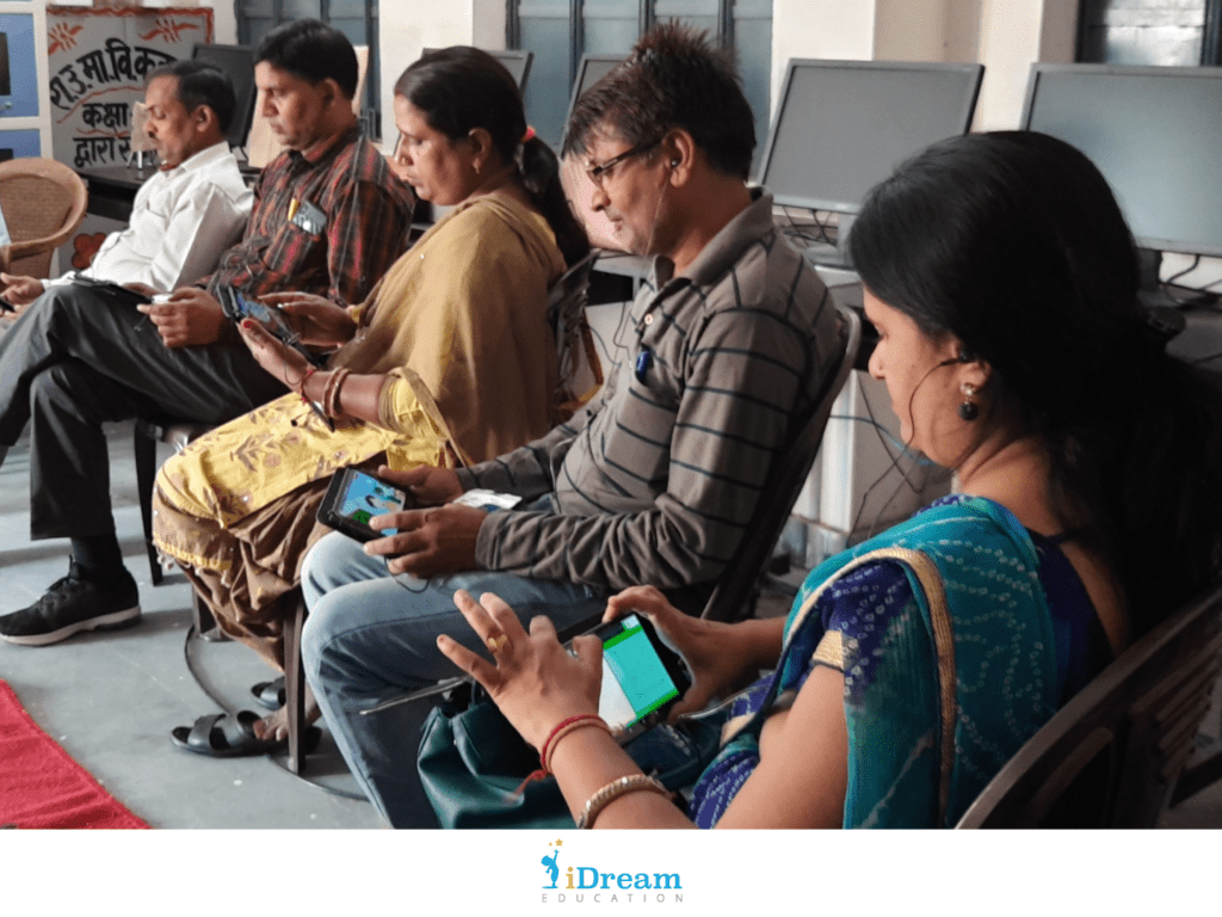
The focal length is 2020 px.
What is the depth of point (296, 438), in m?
3.05
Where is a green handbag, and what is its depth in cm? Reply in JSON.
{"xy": [505, 761], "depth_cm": 218.3}
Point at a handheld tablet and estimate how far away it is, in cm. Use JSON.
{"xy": [360, 504], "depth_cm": 264.5}
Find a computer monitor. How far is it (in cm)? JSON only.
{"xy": [859, 125], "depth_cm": 363.0}
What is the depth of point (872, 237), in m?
1.92
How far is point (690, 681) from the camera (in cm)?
216.4
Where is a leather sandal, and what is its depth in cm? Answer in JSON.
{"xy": [233, 736], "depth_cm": 308.8}
